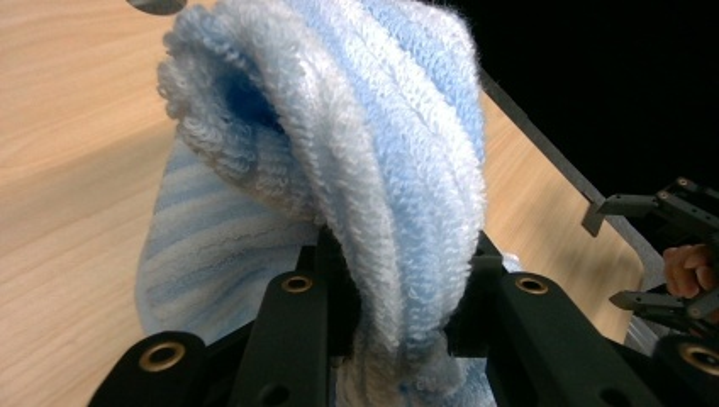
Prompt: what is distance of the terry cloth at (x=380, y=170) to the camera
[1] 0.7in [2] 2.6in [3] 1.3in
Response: [2]

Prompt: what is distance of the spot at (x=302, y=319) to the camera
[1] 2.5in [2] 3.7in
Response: [1]

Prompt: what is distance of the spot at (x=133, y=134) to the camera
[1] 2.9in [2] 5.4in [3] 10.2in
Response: [3]

